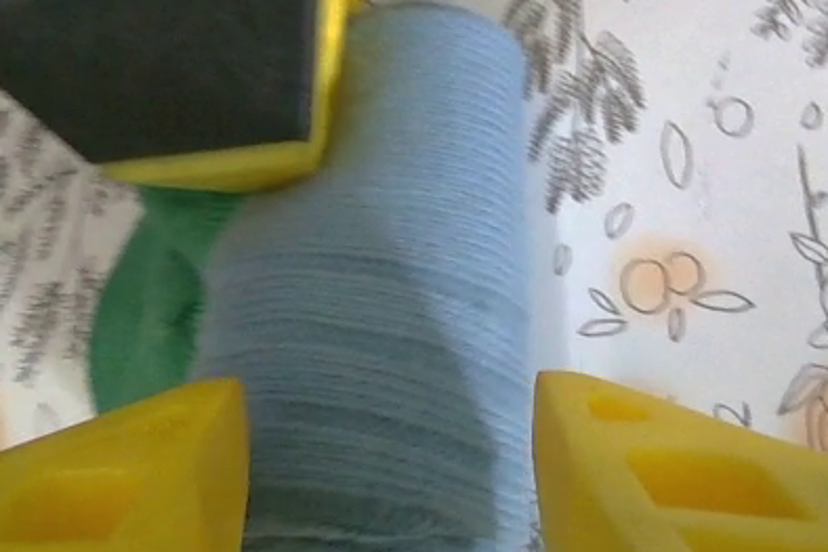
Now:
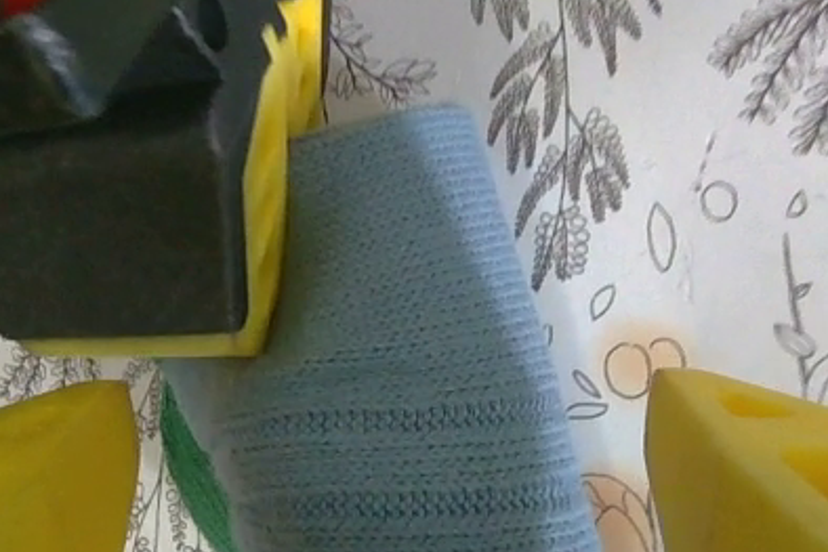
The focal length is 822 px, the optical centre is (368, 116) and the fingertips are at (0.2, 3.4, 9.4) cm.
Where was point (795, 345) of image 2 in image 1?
[811, 253]
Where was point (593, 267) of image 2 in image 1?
[609, 187]
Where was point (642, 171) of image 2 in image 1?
[655, 91]
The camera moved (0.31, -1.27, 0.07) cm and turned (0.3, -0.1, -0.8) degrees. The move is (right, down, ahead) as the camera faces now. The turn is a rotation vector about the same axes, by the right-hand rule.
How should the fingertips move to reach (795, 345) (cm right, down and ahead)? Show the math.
Same point in image 1: (811, 253)
Lens distortion: small
Corrected for the turn = (811, 253) rotated by (-0.3, 0.1, 0.8) degrees = (811, 264)
Shift in y = 264 - 345 = -81 px
Pixels from centre = 264 - 116 = 148 px
Depth = (focal length * move down - pixels from centre * move ahead) / shift = (822 * (-1.27) - 148 * 0.07) / (-81) = (-1043.94 - 10.36) / (-81) = -1054.3 / (-81) = 13.0 cm
Right of the camera = (x - centre x) * depth / focal length = (795 - 368) * 13.0 / 822 = 6.8 cm
Down from the camera = (y - centre y) * depth / focal length = (345 - 116) * 13.0 / 822 = 3.6 cm
Offset = (right, down, depth) - fingertips = (6.8, 3.6, 13.0) - (0.2, 3.4, 9.4) = (6.6, 0.2, 3.6) cm
Between the fingers? no
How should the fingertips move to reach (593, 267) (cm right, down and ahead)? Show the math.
Same point in image 1: (609, 187)
Lens distortion: small
Corrected for the turn = (609, 187) rotated by (-0.3, 0.1, 0.8) degrees = (610, 195)
Shift in y = 195 - 267 = -72 px
Pixels from centre = 195 - 116 = 79 px
Depth = (focal length * move down - pixels from centre * move ahead) / shift = (822 * (-1.27) - 79 * 0.07) / (-72) = (-1043.94 - 5.53) / (-72) = -1049.47 / (-72) = 14.6 cm
Right of the camera = (x - centre x) * depth / focal length = (593 - 368) * 14.6 / 822 = 4.0 cm
Down from the camera = (y - centre y) * depth / focal length = (267 - 116) * 14.6 / 822 = 2.7 cm
Offset = (right, down, depth) - fingertips = (4.0, 2.7, 14.6) - (0.2, 3.4, 9.4) = (3.8, -0.7, 5.2) cm
Between the fingers? no
